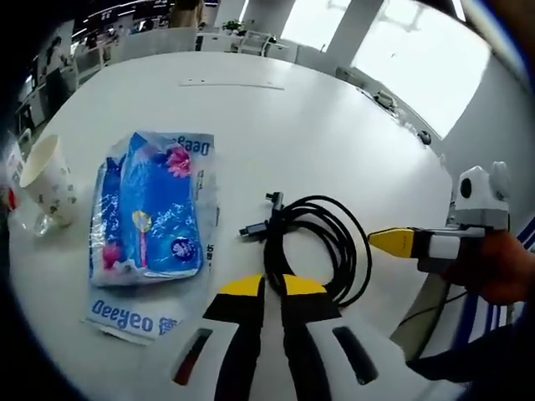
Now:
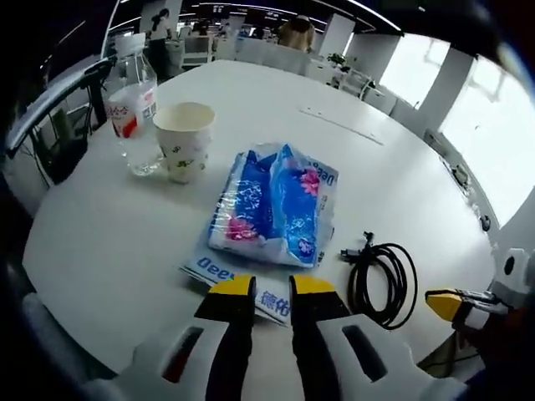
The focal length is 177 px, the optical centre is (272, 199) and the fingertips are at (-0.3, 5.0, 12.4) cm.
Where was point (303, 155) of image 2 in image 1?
[159, 135]
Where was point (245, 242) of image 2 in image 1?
[113, 272]
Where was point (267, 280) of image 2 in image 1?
[159, 304]
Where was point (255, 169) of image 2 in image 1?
[115, 176]
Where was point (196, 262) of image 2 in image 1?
[91, 310]
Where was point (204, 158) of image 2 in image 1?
[68, 191]
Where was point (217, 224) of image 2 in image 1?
[94, 258]
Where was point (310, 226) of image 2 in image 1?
[185, 218]
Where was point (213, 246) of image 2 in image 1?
[97, 285]
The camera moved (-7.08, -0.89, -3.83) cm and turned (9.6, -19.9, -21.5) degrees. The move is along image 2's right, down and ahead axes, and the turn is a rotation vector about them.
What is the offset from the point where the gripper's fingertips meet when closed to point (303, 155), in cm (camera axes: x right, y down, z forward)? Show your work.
In image 1: (159, 135)
Lens distortion: too large to triangulate
Depth by eye ≈ 22.7 cm
Right of the camera = (x - centre x) × depth / focal length = (303 - 272) × 22.7 / 177 = 4.0 cm
Down from the camera = (y - centre y) × depth / focal length = (155 - 199) × 22.7 / 177 = -5.6 cm
From the fingertips = (right, down, depth) - fingertips = (4.0, -5.6, 22.7) - (-0.3, 5.0, 12.4) = (4.3, -10.6, 10.3) cm
Between the fingers? no
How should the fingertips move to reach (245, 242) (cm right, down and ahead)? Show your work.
In image 1: (113, 272)
Lens distortion: too large to triangulate
Depth by eye ≈ 14.5 cm
Right of the camera ≈ -2.3 cm
Down from the camera ≈ 3.7 cm
From the fingertips = (right, down, depth) - fingertips = (-2.3, 3.7, 14.5) - (-0.3, 5.0, 12.4) = (-2.0, -1.3, 2.1) cm
Between the fingers? no
